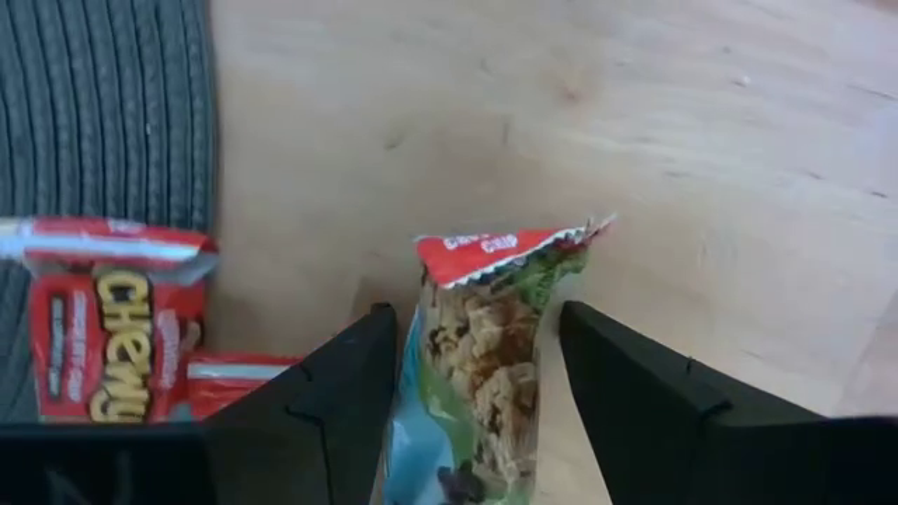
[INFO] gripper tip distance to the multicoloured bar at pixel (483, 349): 0.023 metres
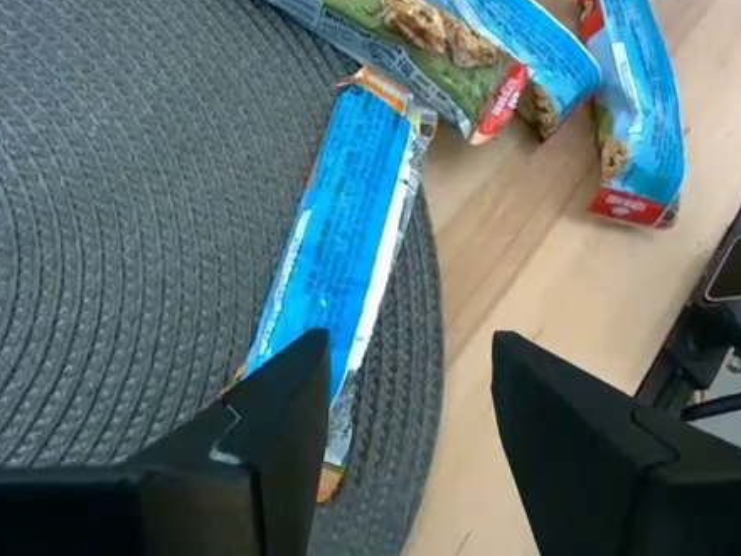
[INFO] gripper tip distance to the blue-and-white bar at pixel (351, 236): 0.057 metres
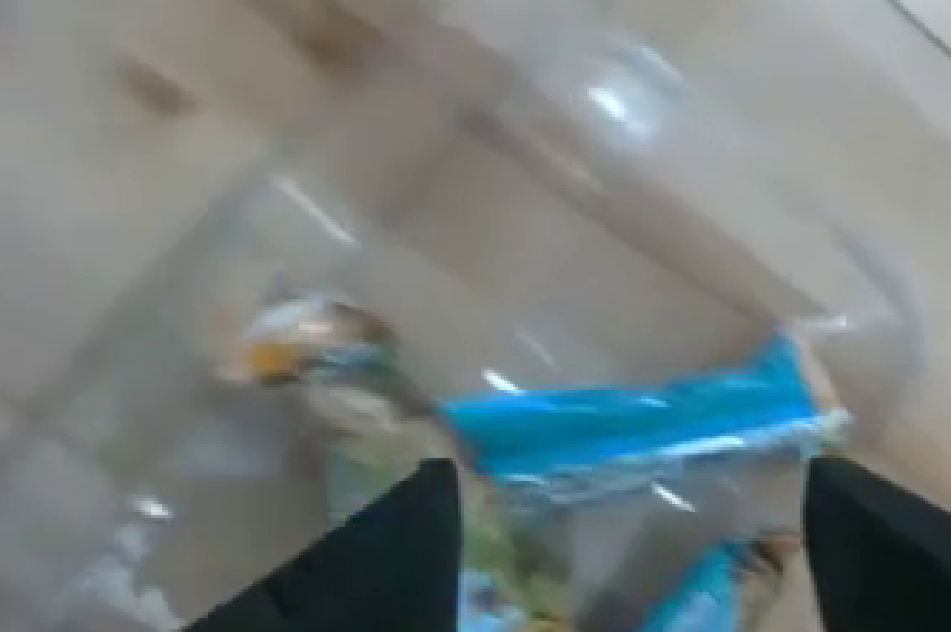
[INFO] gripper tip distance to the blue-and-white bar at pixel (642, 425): 0.116 metres
